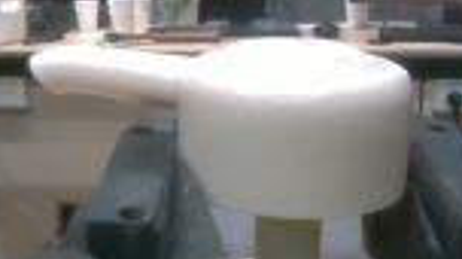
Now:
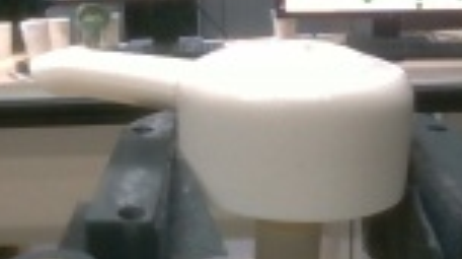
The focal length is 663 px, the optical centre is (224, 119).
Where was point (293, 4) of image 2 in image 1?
out of view
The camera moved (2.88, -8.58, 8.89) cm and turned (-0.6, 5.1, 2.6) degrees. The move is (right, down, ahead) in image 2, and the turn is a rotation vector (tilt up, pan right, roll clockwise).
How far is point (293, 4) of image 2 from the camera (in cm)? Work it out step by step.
In image 1: out of view, so can't triangulate
Depth by eye: about 175.9 cm
